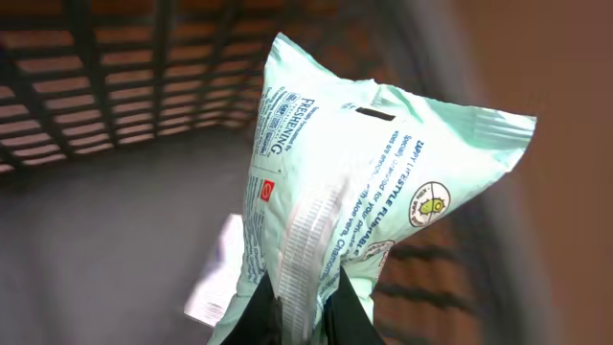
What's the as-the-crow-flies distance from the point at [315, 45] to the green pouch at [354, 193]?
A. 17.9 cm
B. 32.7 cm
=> A
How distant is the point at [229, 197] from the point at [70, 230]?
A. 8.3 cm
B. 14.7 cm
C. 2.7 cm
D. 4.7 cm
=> B
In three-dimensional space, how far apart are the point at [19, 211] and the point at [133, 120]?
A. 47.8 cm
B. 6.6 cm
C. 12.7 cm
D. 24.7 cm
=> C
